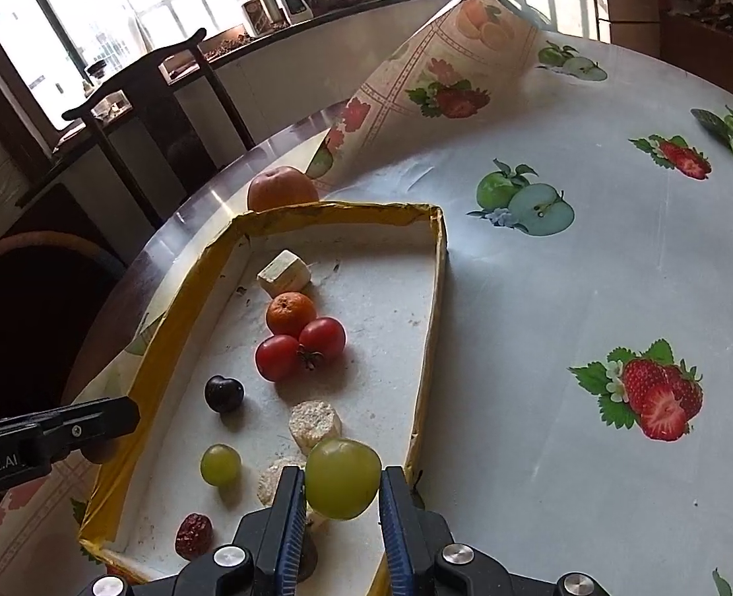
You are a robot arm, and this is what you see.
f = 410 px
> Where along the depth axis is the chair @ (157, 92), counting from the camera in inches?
36.7 inches.
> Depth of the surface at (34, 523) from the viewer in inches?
7.2 inches.
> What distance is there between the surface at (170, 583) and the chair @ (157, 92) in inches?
47.9 inches.
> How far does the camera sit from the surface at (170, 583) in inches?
2.3 inches.
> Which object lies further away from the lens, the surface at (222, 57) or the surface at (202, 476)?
The surface at (222, 57).
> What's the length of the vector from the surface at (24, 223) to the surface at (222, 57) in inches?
30.1 inches.
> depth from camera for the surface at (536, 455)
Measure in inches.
7.7 inches.
